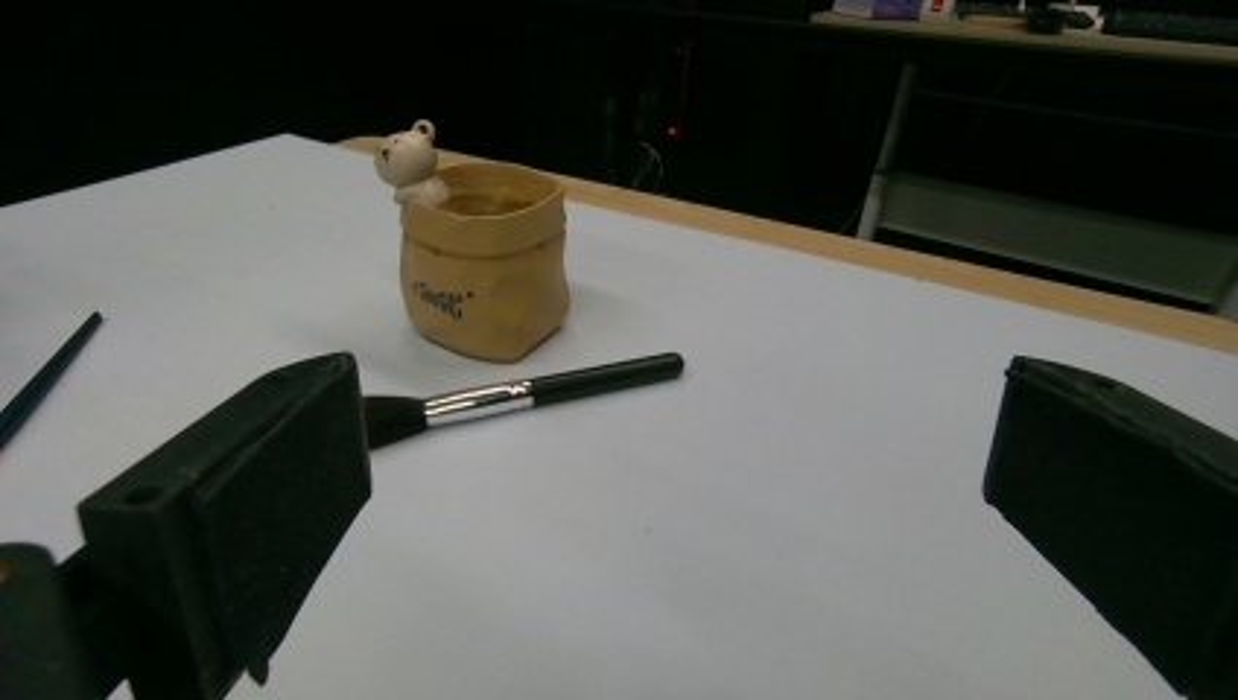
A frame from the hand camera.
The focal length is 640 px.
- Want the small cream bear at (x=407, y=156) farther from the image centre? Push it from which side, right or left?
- Right.
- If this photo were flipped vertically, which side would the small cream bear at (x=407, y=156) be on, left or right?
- Left.
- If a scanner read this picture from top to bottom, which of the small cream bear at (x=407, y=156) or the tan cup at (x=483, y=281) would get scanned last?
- The tan cup.
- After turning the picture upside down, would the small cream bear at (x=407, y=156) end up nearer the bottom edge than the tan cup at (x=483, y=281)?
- Yes.
